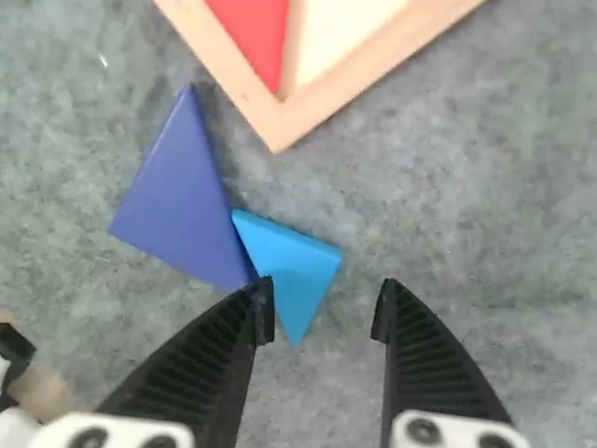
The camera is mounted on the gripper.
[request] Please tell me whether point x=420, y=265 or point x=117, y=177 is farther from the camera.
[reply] Point x=420, y=265
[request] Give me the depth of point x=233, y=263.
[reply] 132 millimeters
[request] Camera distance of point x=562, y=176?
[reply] 141 millimeters
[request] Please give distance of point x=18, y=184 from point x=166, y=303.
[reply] 59 millimeters
